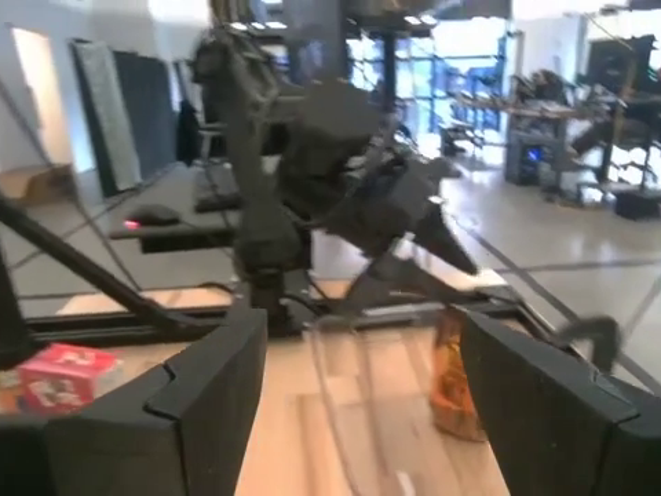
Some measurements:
The lateral correction needed for the red box at <69, 374> is to the left.
The forward offset of the red box at <69, 374> from the gripper's fingertips along the gripper's pointing direction is 0.21 m.
The gripper's vertical error to the red box at <69, 374>, expressed in its own frame, is 0.17 m down.
